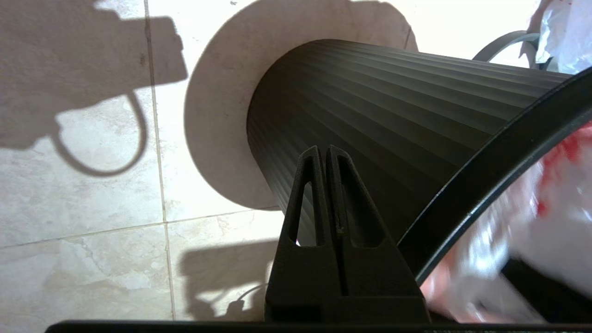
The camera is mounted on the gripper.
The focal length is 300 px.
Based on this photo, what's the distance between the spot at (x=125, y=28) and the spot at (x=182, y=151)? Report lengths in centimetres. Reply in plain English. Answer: The estimated distance from the spot at (x=182, y=151) to the spot at (x=125, y=28) is 12.9 cm.
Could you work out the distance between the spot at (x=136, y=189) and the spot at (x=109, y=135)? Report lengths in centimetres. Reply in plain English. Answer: The spot at (x=109, y=135) lies at a distance from the spot at (x=136, y=189) of about 6.8 cm.
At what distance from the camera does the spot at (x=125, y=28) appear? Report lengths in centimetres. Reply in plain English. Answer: The spot at (x=125, y=28) is at a depth of 26.2 cm.
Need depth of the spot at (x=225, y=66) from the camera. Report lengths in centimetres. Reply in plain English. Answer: Along the camera's viewing axis, the spot at (x=225, y=66) is 31.3 cm out.
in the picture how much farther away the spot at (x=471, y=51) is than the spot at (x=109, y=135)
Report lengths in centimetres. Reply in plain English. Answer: The distance from the camera to the spot at (x=471, y=51) exceeds that to the spot at (x=109, y=135) by 15.2 cm.
